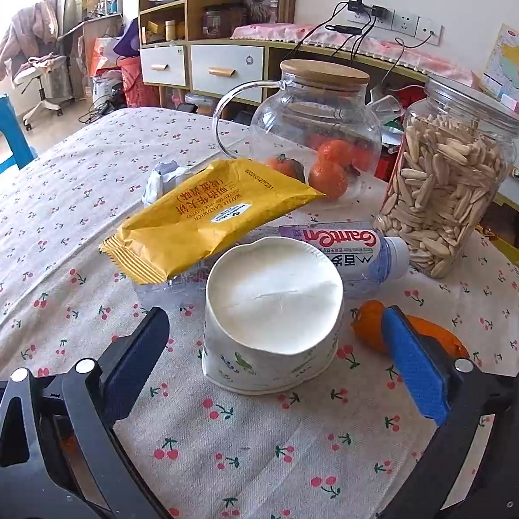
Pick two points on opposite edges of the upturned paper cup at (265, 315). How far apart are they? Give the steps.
True span ≈ 5.1 cm
Opposite edges: (204, 312), (342, 320)
Span in the image = √((342 - 204)² + (320 - 312)²) = 138 px
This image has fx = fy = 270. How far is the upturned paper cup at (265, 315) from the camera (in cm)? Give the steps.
Distance = focal length · true span / span in the image = 270 · 5.1 / 138 = 10.0 cm
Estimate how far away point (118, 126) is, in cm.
39.8
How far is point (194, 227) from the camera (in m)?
0.135
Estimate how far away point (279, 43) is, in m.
0.664
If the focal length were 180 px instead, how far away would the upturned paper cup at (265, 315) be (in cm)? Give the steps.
Distance = focal length · true span / span in the image = 180 · 5.1 / 138 = 6.7 cm
